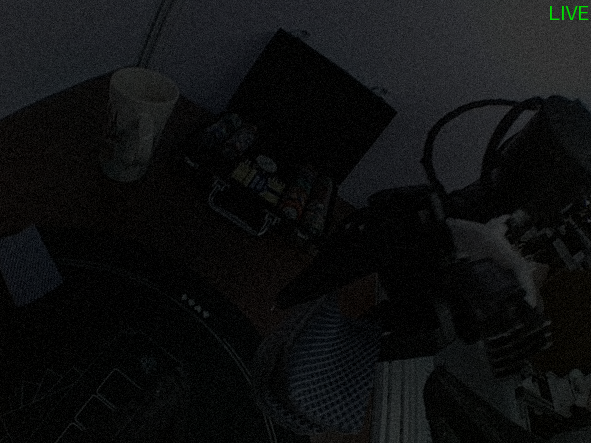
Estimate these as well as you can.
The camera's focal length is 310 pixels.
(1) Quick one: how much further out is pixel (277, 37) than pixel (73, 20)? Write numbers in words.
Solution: Twenty centimetres.
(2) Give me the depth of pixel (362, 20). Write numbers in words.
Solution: Fifty-two centimetres.
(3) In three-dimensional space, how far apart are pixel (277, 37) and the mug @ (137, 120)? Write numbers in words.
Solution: Thirty-seven centimetres.
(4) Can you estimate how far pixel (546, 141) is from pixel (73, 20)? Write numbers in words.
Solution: Sixty-three centimetres.
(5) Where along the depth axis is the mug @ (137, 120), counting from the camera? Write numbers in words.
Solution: Thirty-one centimetres.
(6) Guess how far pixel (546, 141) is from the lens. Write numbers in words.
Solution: Twelve centimetres.
